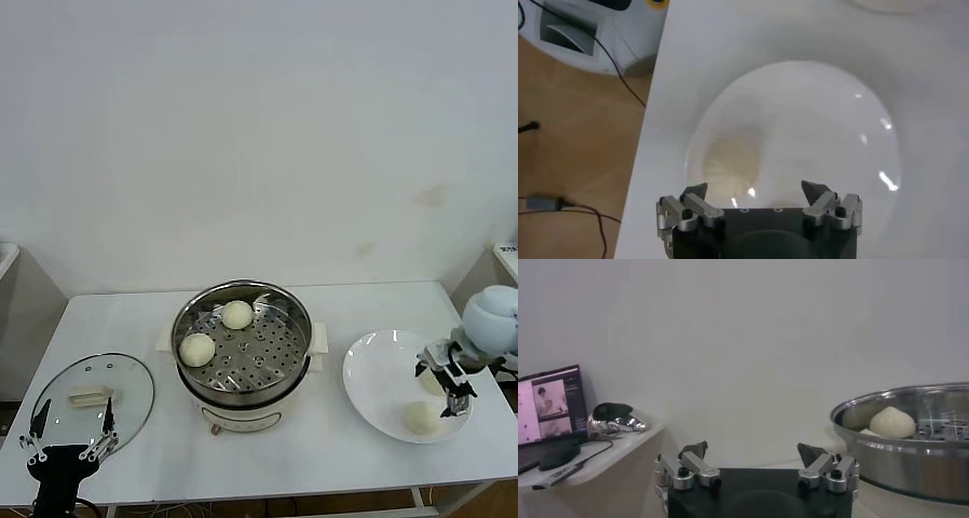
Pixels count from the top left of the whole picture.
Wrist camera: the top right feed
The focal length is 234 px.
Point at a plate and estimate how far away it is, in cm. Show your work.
Location: (814, 119)
Edges: (701, 120), (898, 162)
Apparent span = sqrt((898 - 701)**2 + (162 - 120)**2) = 201 px
True span ~ 29.4 cm
Depth = focal length * true span / apparent span = 234 * 29.4 / 201 = 34.2 cm
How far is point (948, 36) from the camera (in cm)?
35.0
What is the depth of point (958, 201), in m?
0.378
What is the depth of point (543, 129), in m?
0.998
